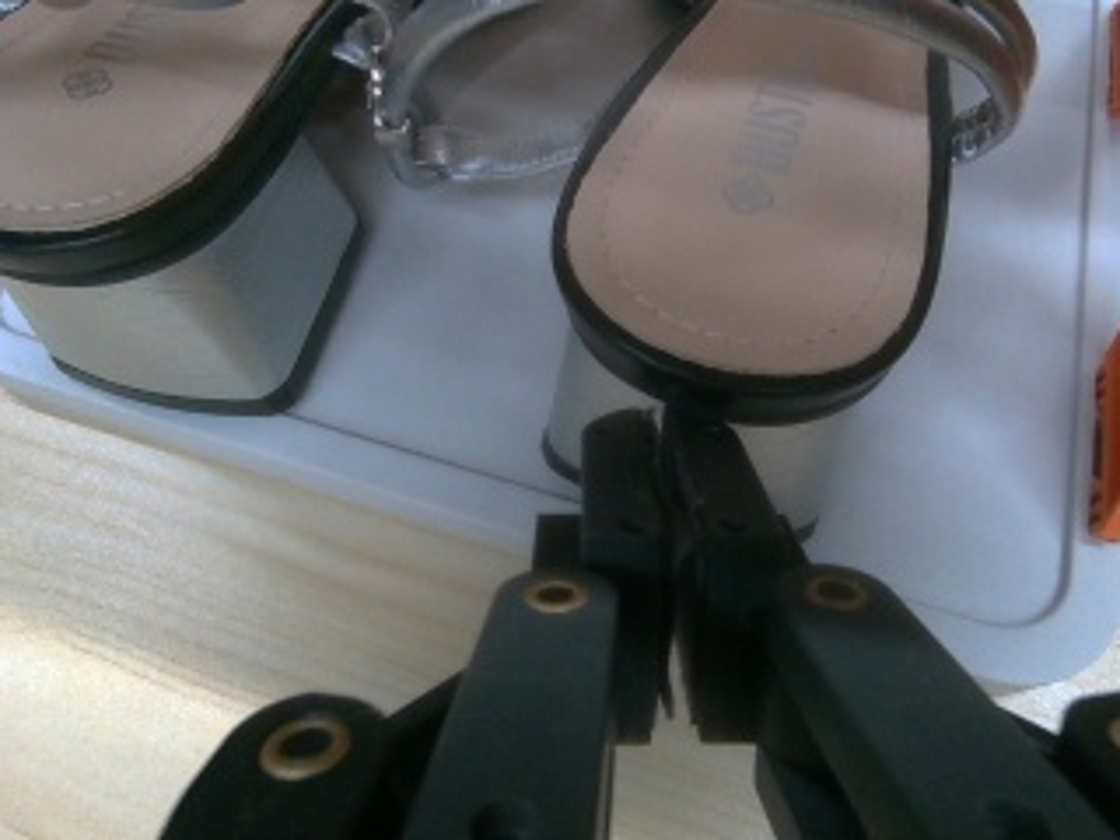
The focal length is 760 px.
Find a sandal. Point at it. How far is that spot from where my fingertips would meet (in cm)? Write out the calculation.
Where the fingertips would meet: pixel (642, 464), depth ≈ 11.2 cm
Sandal: pixel (750, 218), depth ≈ 8.9 cm
Ahead = object depth − fingertip depth = 8.9 − 11.2 = -2.3 cm
Right of the fingertips ≈ 1.1 cm
Down from the fingertips ≈ -3.0 cm
Distance = √(ahead² + right² + down²) = √((-2.3)² + 1.1² + (-3.0)²) = 3.9 cm
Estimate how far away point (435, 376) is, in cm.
14.9
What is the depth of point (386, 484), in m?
0.14
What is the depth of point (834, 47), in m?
0.10
